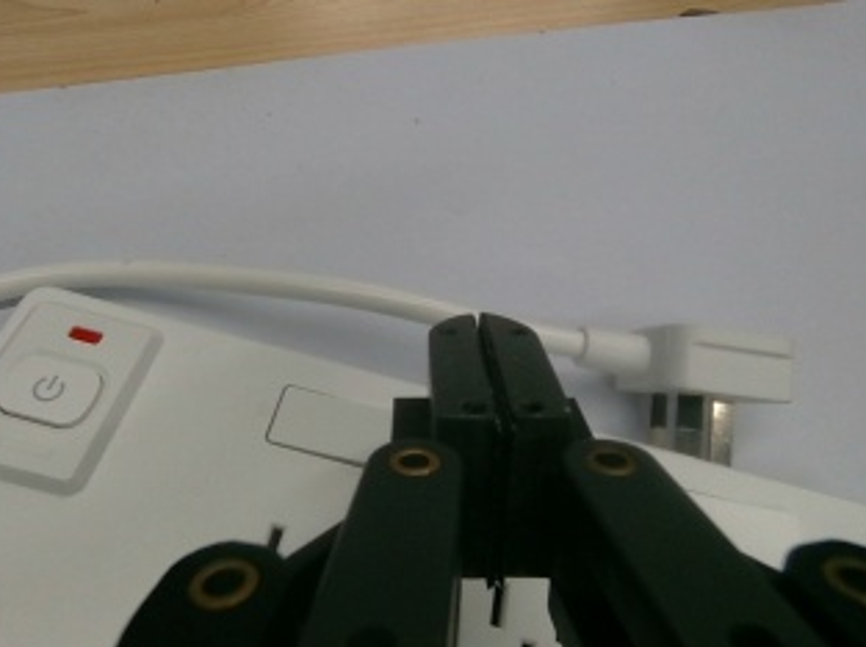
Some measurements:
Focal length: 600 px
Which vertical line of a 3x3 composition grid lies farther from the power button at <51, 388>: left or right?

right

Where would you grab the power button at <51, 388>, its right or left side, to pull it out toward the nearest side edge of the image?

left

